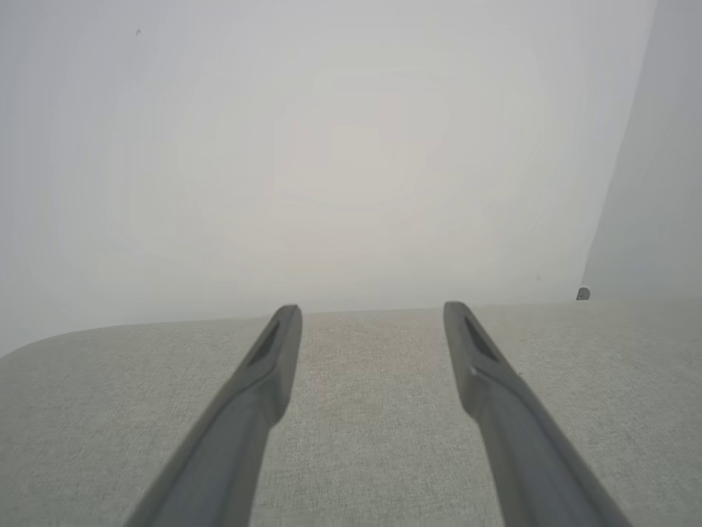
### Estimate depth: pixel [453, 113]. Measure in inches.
22.6

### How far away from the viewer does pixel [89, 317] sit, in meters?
0.655

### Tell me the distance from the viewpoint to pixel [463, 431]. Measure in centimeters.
27.6

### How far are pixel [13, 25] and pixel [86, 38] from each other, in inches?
3.6

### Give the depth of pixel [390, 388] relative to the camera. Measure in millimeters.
324

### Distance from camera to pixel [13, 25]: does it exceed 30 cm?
yes

